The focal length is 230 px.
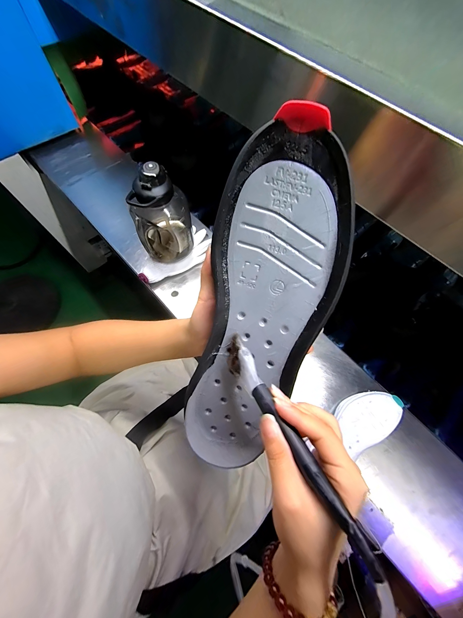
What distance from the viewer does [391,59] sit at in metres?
0.254

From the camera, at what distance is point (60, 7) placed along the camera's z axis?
56.9 cm

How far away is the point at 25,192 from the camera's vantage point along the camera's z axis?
831 millimetres

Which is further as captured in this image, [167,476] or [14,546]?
[167,476]

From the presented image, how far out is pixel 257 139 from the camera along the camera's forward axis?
17.9 cm

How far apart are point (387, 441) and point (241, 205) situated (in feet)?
1.734

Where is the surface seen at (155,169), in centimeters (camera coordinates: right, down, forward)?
(-14.3, -26.3, 44.3)

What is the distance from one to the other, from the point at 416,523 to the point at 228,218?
0.613m

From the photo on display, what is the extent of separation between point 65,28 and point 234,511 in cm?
117.6

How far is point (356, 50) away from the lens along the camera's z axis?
26.0 centimetres

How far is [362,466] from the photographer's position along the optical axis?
0.455 meters

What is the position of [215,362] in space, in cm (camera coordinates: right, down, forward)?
(-1.7, 5.6, 24.7)

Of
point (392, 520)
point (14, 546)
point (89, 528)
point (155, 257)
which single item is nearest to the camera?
point (14, 546)

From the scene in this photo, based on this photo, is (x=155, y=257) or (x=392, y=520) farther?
(x=155, y=257)

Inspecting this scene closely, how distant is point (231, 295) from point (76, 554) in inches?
8.60

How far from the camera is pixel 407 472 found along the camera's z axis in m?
0.452

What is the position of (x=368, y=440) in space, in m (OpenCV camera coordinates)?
(0.264, 0.254, 0.453)

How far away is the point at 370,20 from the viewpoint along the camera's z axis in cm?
29.3

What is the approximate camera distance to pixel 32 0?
555 mm

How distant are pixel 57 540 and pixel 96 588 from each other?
5.1 cm

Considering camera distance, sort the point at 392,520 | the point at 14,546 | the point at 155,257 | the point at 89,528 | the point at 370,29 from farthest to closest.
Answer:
the point at 155,257, the point at 392,520, the point at 370,29, the point at 89,528, the point at 14,546

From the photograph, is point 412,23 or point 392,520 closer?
point 412,23

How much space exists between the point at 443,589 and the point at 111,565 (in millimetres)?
538
